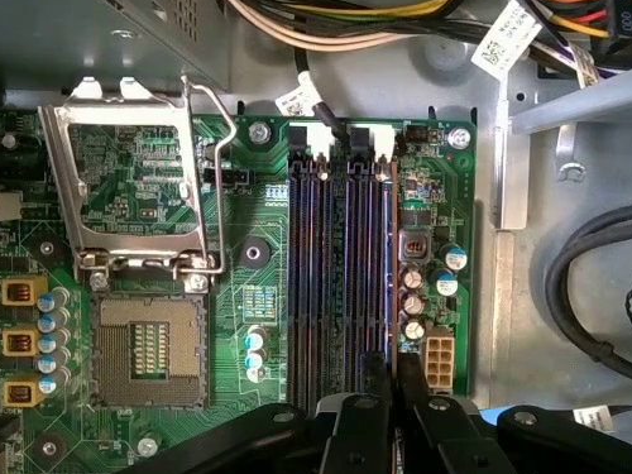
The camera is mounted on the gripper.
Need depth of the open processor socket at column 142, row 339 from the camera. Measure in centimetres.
18.2 cm
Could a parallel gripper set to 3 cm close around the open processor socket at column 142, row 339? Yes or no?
no
